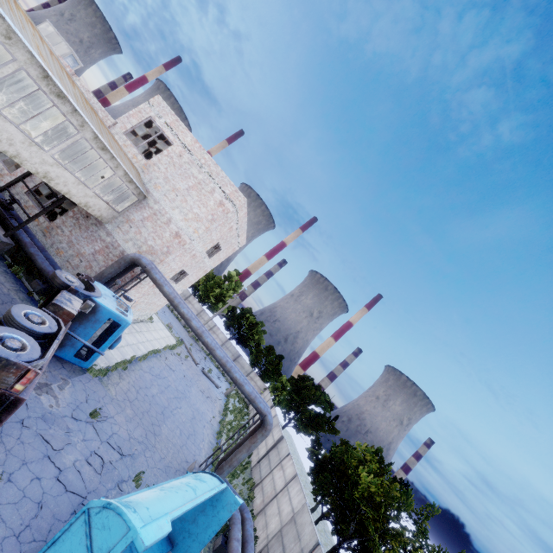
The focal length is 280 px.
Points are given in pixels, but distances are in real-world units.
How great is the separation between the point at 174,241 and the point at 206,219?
2.45 m

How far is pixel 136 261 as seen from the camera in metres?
15.0

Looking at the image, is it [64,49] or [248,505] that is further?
[64,49]

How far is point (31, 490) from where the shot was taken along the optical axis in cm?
759

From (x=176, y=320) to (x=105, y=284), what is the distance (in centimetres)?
2460

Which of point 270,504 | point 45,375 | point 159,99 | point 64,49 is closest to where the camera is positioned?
point 45,375

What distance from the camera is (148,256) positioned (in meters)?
17.2

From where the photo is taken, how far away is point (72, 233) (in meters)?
16.9

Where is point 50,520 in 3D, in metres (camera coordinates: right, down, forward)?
(-6.06, 6.54, 7.41)

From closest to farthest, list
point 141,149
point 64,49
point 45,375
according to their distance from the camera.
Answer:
point 45,375 < point 141,149 < point 64,49

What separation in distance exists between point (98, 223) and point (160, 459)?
13862mm

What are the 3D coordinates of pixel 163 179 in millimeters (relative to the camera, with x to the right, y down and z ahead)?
(-7385, -6367, 18109)

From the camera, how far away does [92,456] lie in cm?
1007

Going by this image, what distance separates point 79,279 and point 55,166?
4905 millimetres

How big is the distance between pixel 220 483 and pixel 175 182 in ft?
54.6

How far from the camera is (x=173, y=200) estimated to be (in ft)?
59.0

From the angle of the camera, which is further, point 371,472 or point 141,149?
point 141,149

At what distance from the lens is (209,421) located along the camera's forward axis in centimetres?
2272

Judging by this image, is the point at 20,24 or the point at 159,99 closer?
the point at 20,24

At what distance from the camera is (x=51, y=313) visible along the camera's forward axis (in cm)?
880

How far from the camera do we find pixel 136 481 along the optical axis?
11.0 metres

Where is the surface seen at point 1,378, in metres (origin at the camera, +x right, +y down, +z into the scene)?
(-6.21, 2.31, 6.23)

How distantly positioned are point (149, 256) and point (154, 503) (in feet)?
43.3
